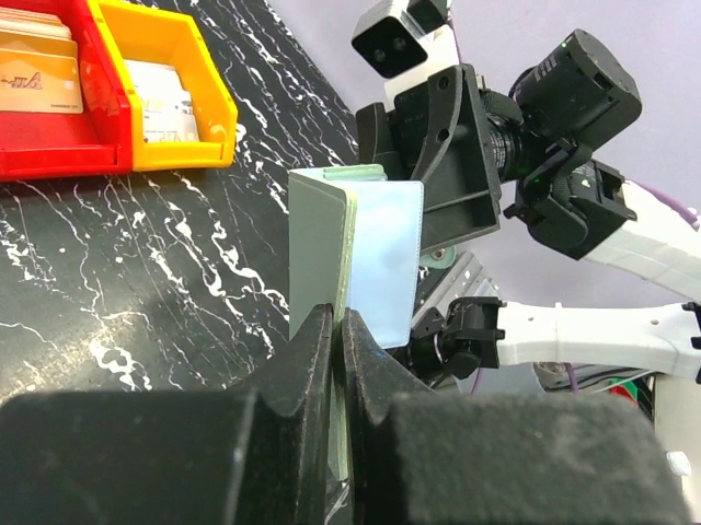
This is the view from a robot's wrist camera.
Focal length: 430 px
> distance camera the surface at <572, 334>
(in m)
Estimated at 0.467m.
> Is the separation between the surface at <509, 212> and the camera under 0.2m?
No.
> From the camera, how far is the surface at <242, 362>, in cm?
Approximately 45.9cm.
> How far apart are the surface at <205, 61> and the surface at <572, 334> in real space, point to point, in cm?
I'd say 52.0cm.
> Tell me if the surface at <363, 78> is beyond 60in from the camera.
No.
